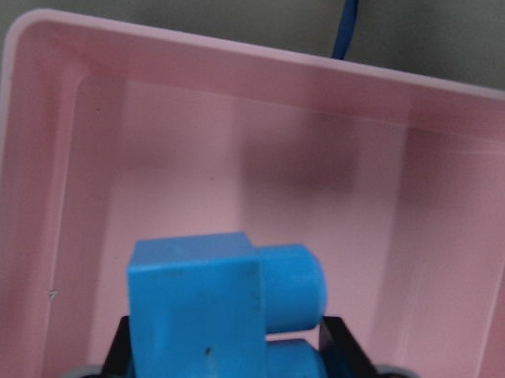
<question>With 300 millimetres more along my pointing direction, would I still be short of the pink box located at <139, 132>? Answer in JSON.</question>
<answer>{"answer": false}</answer>
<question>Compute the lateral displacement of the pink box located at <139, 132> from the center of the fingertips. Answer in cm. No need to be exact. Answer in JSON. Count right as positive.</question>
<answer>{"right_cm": -5}</answer>
